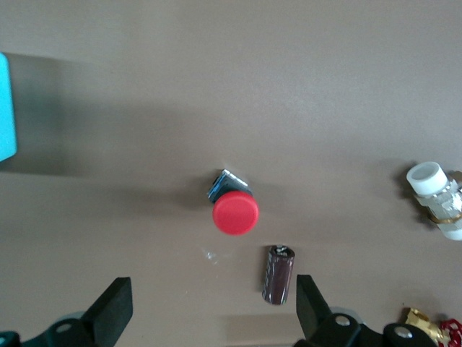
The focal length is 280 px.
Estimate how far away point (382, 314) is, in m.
0.367
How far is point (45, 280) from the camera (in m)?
0.305
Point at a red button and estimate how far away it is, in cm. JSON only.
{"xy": [236, 211], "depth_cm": 22.7}
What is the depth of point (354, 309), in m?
0.360
